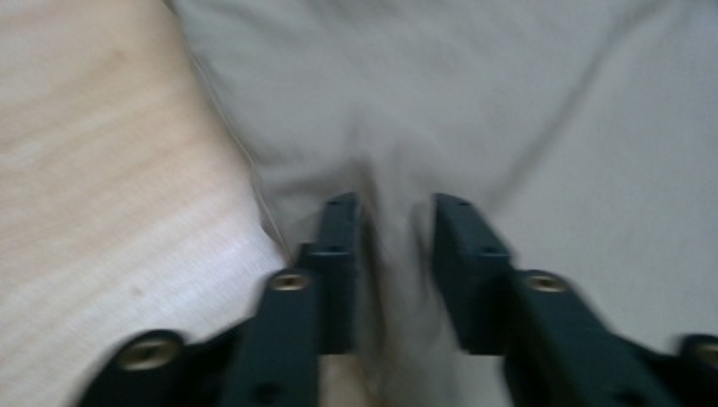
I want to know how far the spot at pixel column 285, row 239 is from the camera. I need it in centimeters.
about 11.8 centimeters
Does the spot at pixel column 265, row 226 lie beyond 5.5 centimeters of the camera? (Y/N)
Y
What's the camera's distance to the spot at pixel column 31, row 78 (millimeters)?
about 162 millimeters
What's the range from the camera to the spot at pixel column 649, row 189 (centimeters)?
about 13.5 centimeters
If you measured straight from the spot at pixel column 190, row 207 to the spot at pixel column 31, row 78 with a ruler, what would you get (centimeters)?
about 10.2 centimeters
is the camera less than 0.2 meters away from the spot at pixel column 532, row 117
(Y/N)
Y
